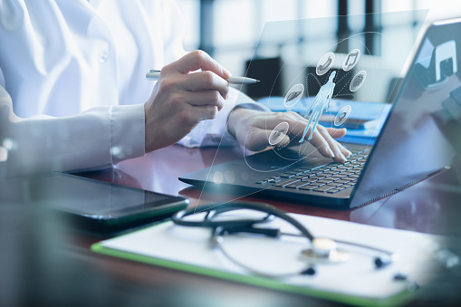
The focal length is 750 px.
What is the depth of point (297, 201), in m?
0.883
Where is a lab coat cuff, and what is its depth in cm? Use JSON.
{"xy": [127, 132], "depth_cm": 114.7}
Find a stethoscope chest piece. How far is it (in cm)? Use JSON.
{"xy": [324, 252], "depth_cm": 68.6}
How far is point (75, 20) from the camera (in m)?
1.394
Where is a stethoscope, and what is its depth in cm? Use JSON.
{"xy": [254, 225], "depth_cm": 76.9}
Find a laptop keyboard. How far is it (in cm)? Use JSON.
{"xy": [321, 176], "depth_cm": 95.0}
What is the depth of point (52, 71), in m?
1.337
